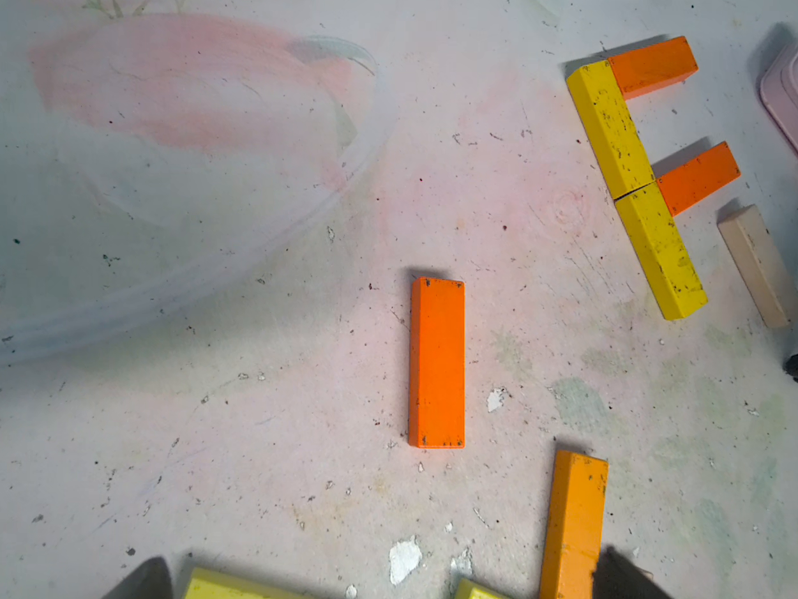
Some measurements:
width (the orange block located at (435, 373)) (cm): 3.1
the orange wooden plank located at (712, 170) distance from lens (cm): 32.5
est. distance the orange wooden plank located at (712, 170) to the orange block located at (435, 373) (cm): 27.2
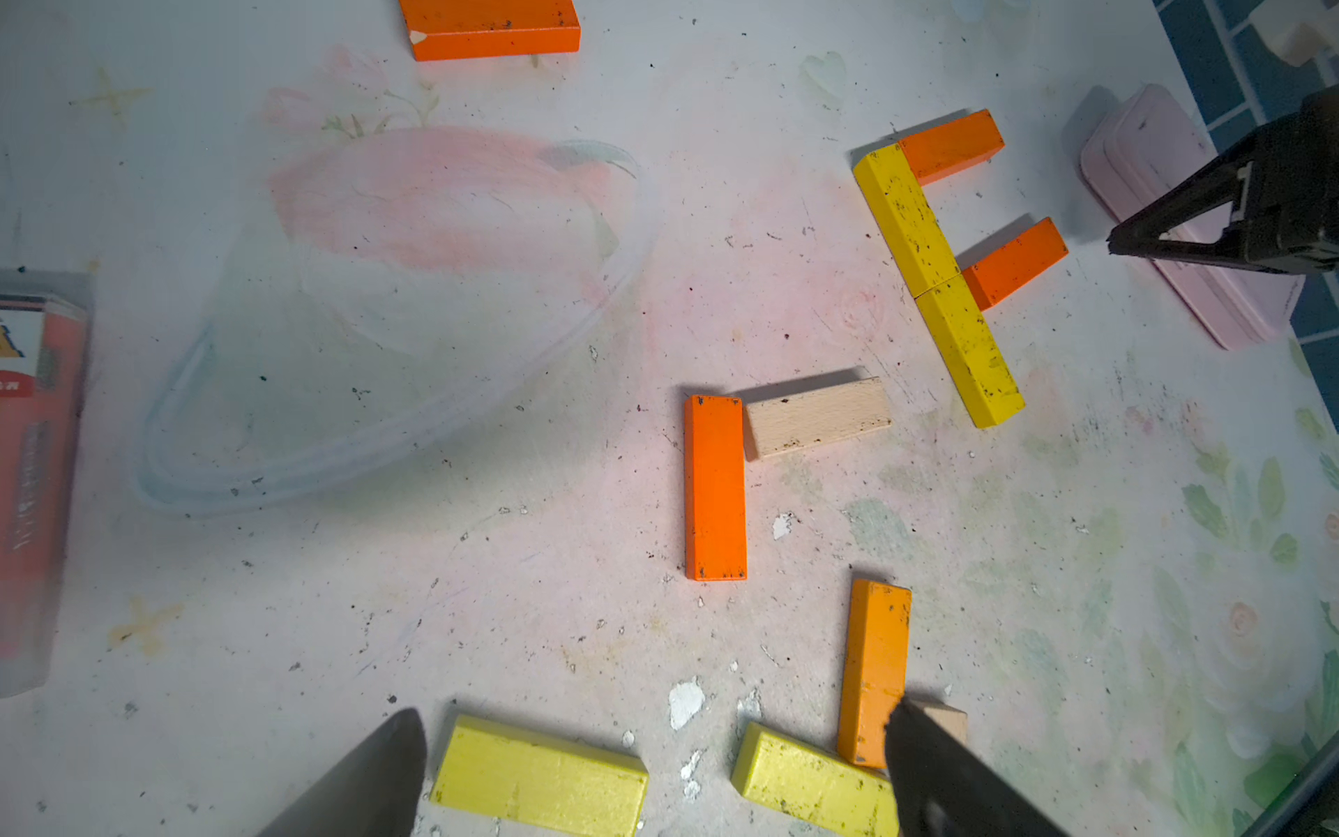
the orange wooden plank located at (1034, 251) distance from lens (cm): 31.5
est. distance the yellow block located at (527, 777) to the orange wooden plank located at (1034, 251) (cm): 41.5
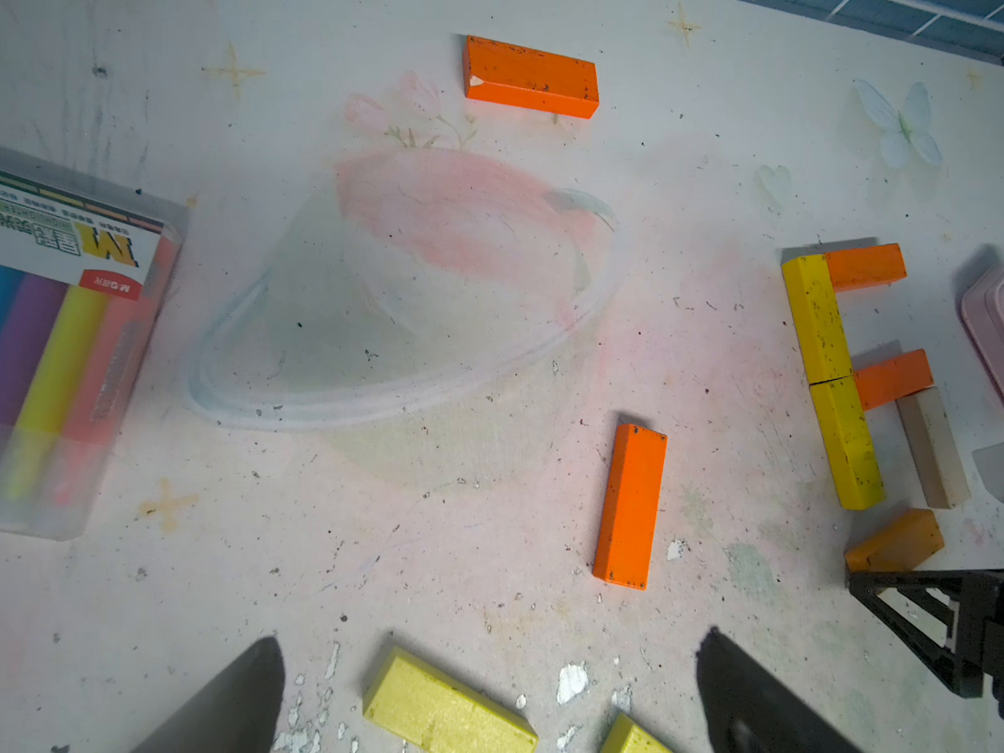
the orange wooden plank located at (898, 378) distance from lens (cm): 32.8
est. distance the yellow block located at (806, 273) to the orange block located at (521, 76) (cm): 24.3
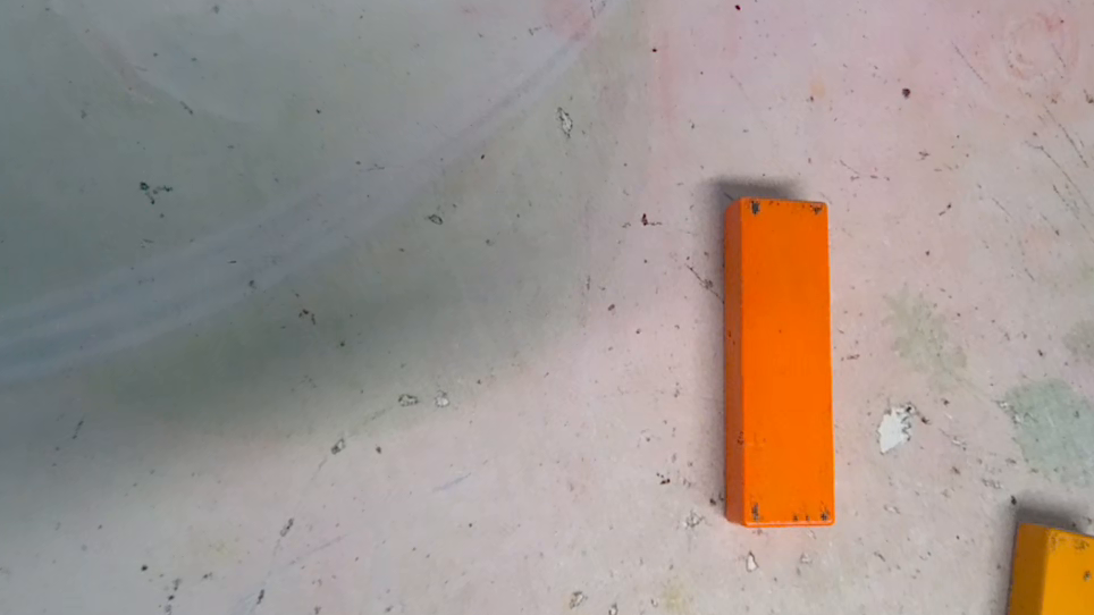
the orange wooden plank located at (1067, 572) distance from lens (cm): 23.2
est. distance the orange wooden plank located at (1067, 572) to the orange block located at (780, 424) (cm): 10.2
